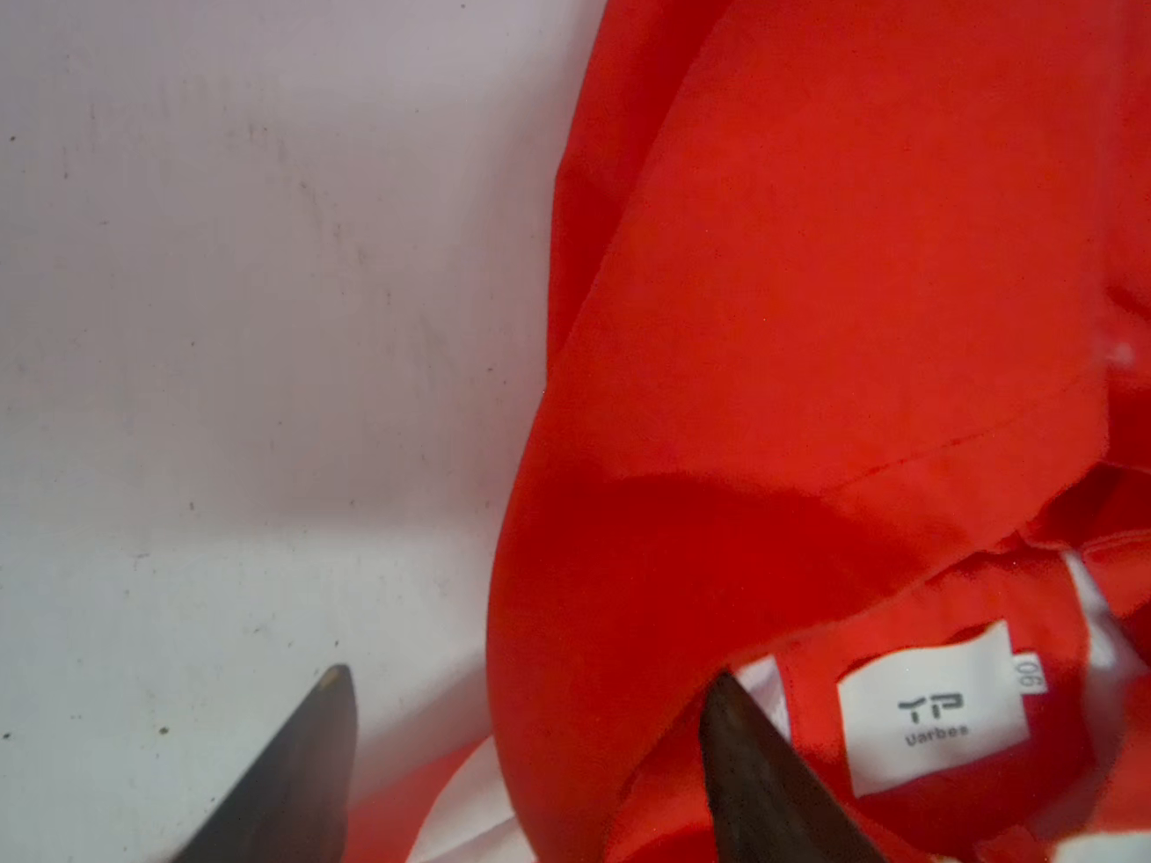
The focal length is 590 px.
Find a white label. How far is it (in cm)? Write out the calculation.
Position in the image: (930, 705)
Edges: (844, 735), (1017, 683)
Size in the image = √((1017 − 844)² + (735 − 683)²) = 181 px
Physical size ≈ 4.1 cm
Depth = focal length × physical size ÷ size in the image = 590 × 4.1 ÷ 181 = 13.4 cm
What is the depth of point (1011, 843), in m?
0.132
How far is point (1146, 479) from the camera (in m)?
0.135
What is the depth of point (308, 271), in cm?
14.8
